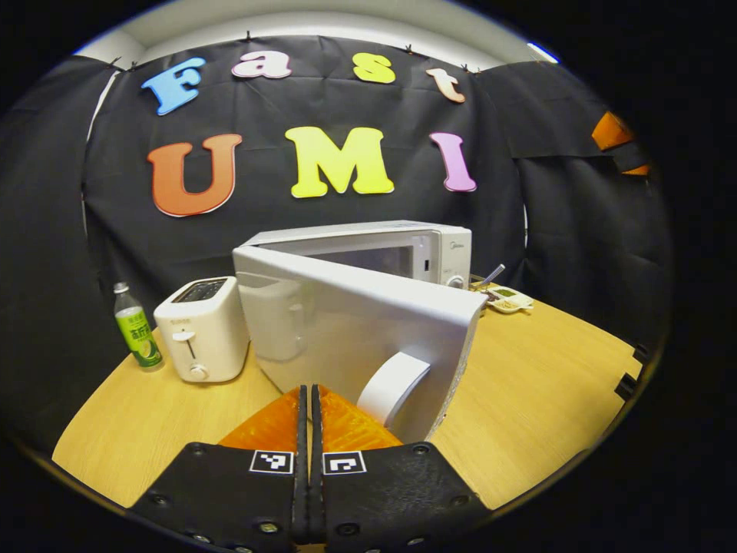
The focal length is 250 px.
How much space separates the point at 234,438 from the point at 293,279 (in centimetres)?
14.7

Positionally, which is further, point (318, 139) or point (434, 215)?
point (434, 215)

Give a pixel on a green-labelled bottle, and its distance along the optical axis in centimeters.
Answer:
[136, 338], 27.4 centimeters

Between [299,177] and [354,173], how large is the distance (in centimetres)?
18.4

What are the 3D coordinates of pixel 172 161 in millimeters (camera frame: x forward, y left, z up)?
(475, 554, 403)

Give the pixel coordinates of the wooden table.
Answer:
[520,384]

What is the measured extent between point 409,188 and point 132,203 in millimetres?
910

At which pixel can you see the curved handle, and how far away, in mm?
[393, 384], 118 mm

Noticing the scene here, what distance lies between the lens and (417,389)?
130 millimetres

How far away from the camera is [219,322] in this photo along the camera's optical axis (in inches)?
12.32

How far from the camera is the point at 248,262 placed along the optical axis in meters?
0.260

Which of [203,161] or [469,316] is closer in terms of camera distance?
[469,316]

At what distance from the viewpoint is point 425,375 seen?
0.123 m

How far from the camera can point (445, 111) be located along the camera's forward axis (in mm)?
786

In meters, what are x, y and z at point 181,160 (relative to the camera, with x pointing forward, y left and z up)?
(0.490, 0.526, 0.403)

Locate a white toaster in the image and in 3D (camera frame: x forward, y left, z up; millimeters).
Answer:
(201, 330), at (290, 240, -92)

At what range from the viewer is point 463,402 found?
0.990 ft

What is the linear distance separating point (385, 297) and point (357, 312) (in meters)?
0.026

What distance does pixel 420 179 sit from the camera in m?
0.809

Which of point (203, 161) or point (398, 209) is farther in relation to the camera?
point (398, 209)

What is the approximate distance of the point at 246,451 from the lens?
58 mm

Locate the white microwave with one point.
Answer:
(366, 247)
